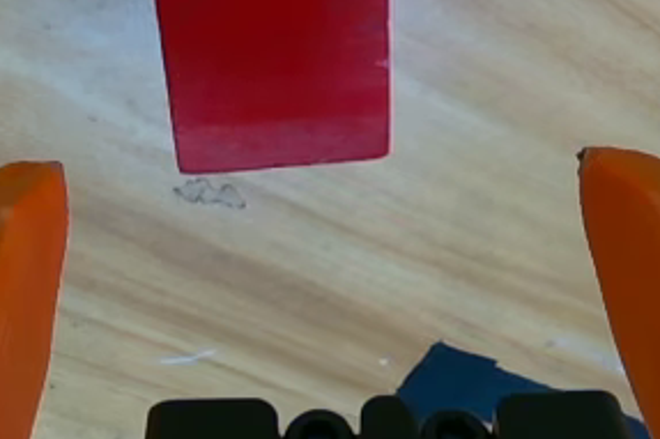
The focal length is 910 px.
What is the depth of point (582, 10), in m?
0.20
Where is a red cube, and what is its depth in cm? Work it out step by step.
Location: (274, 37)
Opposite edges: (161, 47), (390, 26)
Size in the image = sqrt((390 - 161)**2 + (47 - 26)**2) = 230 px
True size ~ 4.0 cm
Depth = focal length * true size / size in the image = 910 * 4.0 / 230 = 15.8 cm
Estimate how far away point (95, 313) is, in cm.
23.6
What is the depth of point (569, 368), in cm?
25.6
